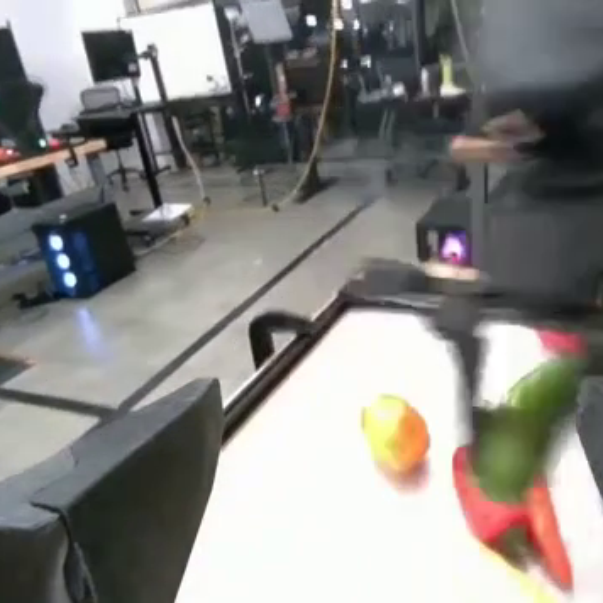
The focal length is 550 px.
width of the yellow round fruit seen at (x=395, y=425)? 52 mm.
I want to know how far the yellow round fruit seen at (x=395, y=425) is from the camera. 485 mm.
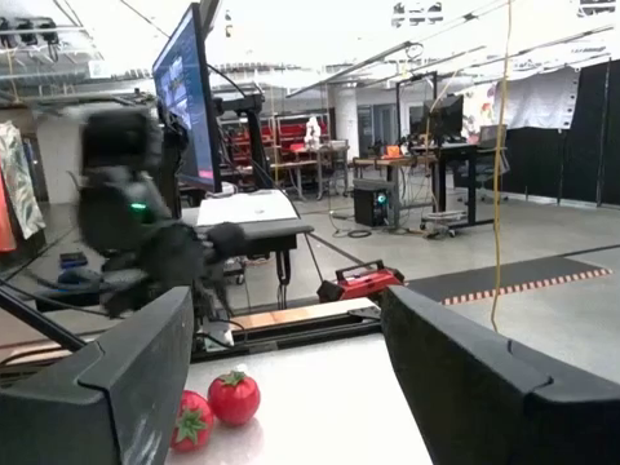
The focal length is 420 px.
width of the red tomato seen at (x=234, y=394)? 66 mm.
I want to know how far the red tomato seen at (x=234, y=394) is from the camera. 555 mm.
